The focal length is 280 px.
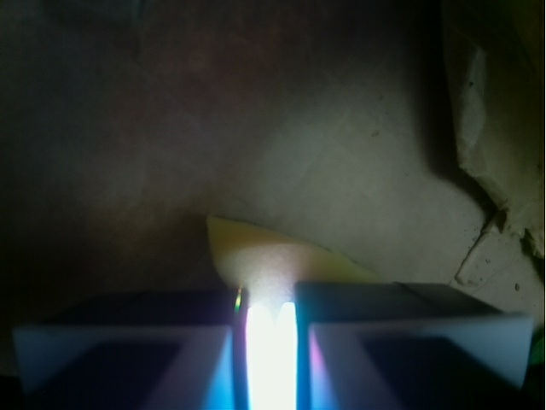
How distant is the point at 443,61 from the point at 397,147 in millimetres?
26

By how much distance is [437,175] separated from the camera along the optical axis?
0.072m

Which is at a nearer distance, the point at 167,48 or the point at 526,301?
the point at 167,48

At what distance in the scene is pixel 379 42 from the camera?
0.065m

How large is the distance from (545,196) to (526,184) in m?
0.011

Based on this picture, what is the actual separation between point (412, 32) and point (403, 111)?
2.1 cm

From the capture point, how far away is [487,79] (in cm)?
7.1

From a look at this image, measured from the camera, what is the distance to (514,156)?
0.075m

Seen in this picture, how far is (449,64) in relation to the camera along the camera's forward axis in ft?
0.219

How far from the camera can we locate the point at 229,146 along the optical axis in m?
0.061

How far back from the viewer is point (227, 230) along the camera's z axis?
0.201 feet

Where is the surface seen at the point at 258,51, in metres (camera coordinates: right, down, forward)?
(0.000, -0.034, 0.060)

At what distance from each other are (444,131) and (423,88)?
0.013 metres

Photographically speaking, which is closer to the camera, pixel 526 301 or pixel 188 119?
pixel 188 119

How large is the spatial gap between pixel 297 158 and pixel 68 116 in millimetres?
49

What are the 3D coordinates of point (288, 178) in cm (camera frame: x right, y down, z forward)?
(0.7, -0.7, 6.4)

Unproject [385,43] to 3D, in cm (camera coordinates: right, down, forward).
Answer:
(3.1, -4.0, 6.6)

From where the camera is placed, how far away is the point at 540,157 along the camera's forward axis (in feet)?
0.256

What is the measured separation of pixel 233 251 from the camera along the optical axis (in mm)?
60

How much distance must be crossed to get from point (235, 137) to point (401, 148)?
0.136 feet
